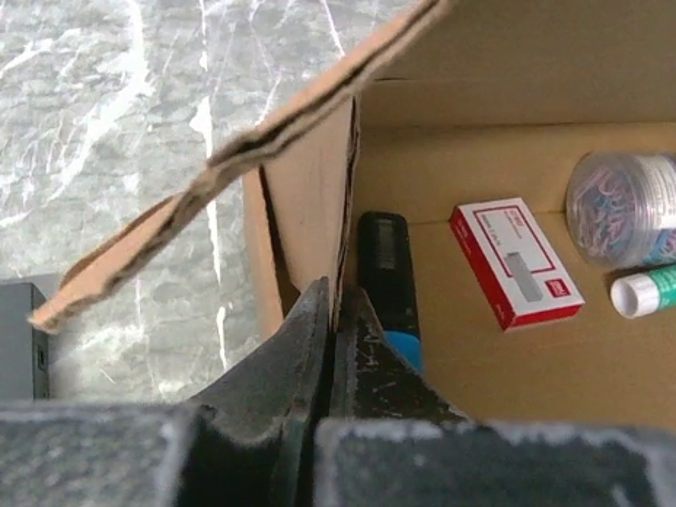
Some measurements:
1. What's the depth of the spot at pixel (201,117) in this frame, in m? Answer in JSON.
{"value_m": 0.327}
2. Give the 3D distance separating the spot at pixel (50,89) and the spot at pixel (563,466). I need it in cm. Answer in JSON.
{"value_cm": 33.7}
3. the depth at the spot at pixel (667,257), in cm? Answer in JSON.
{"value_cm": 29.8}
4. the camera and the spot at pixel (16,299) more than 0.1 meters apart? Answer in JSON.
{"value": true}
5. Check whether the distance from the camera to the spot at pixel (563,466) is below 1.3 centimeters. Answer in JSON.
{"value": false}
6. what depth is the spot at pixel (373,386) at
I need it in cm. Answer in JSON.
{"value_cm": 8.6}
